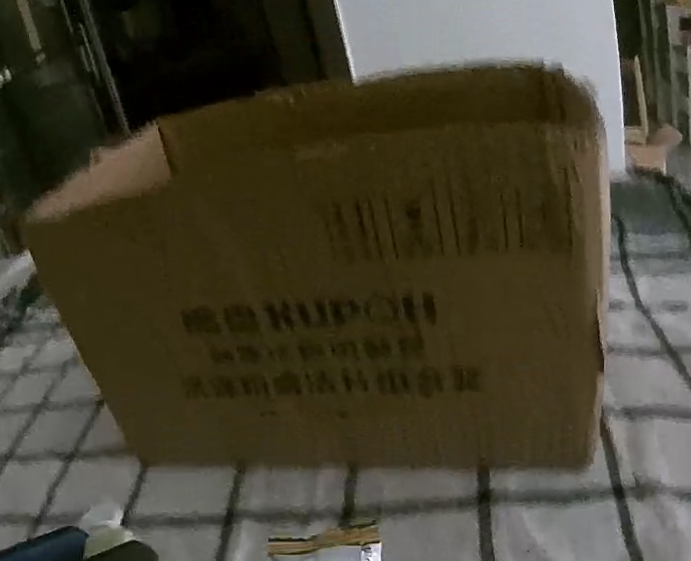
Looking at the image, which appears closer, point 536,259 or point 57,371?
point 536,259

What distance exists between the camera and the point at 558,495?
0.754 feet

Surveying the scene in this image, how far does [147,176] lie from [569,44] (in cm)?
114.7

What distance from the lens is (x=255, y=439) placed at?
271 millimetres

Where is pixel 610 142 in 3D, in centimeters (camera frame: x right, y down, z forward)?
(59.8, -34.9, 128.2)

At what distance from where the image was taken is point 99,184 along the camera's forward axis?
0.29m

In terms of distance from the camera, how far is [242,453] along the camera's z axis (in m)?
0.28

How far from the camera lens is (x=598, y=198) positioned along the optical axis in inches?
7.18

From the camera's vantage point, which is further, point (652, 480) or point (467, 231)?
point (652, 480)

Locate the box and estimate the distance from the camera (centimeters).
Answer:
(350, 285), 21.6 centimeters

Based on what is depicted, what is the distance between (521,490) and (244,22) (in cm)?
155.1

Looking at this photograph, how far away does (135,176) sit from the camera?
1.067ft

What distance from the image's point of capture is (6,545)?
0.872 feet

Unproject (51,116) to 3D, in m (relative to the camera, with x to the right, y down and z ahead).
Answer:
(-0.879, -0.558, 1.666)

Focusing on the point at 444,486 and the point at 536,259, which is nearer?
the point at 536,259

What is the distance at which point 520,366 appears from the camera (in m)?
0.22

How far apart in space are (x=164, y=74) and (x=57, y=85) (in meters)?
0.34

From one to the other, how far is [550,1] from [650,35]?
8.664ft
